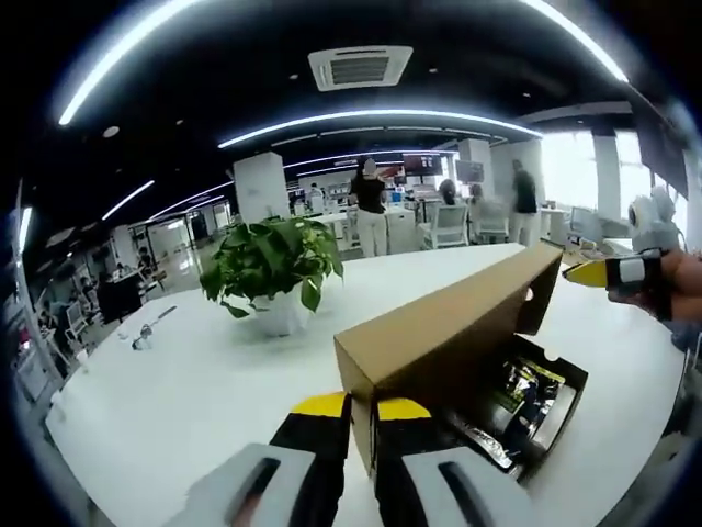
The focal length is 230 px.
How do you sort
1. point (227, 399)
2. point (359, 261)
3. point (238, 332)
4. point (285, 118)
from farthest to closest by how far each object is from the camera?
point (285, 118) > point (359, 261) > point (238, 332) > point (227, 399)

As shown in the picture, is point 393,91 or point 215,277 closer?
point 215,277

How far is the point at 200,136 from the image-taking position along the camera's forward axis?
2739 millimetres

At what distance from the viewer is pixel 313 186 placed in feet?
17.773

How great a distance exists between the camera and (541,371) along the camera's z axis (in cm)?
24.8

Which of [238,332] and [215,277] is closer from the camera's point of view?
[215,277]

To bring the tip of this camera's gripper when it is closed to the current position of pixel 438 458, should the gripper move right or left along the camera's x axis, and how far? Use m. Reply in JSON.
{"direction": "right", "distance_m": 0.026}

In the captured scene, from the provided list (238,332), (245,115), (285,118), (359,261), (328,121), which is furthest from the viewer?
(328,121)

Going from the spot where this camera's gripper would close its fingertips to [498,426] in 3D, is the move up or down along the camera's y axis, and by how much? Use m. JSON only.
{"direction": "down", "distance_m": 0.122}

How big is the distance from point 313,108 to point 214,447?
4.365 metres

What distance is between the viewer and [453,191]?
7.340 ft

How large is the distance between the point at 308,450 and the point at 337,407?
3.0 cm

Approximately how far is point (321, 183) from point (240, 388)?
5808 mm

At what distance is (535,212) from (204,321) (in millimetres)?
3855

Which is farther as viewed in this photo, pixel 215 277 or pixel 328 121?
pixel 328 121

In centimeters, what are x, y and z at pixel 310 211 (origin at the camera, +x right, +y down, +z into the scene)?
(-121.5, -179.7, 524.7)

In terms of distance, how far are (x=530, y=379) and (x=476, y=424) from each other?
0.107 metres

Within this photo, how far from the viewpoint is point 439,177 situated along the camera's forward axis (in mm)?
2996

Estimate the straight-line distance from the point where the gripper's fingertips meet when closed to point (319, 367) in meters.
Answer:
0.350

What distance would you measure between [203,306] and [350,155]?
5.582m

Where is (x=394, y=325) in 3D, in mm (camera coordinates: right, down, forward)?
(17, 20, 119)

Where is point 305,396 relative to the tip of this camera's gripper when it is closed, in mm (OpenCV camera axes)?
(-98, 147, 248)

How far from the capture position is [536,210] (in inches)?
100.75

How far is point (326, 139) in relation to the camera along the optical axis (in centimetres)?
461.1

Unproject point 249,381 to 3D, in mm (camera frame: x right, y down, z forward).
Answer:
(-234, 197, 413)

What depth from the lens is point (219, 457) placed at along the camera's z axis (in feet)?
0.787

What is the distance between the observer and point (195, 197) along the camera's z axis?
4.413 meters
